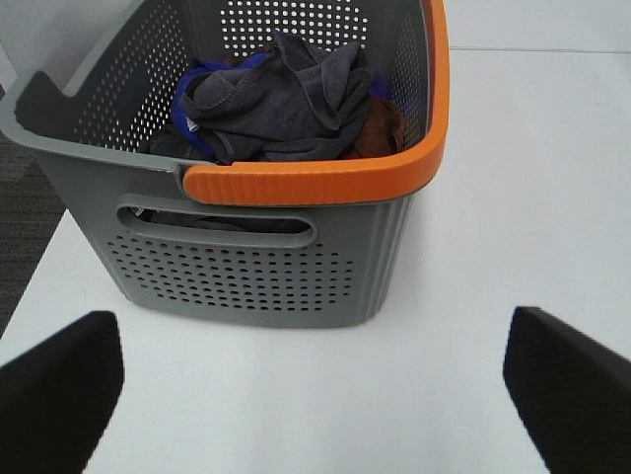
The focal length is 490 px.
> how do i move the hand so it points straight at the charcoal-grey towel at pixel <286, 98>, left/right and up/down
A rough figure will do.
left: 2 centimetres / up: 2 centimetres
> How far to the left or right of where the gripper is pointing is the grey perforated basket at pixel <266, 267>? A rough figure will do.
left: 3 centimetres
> Is the brown cloth at pixel <381, 128> sitting left or right of the fingertips?
right
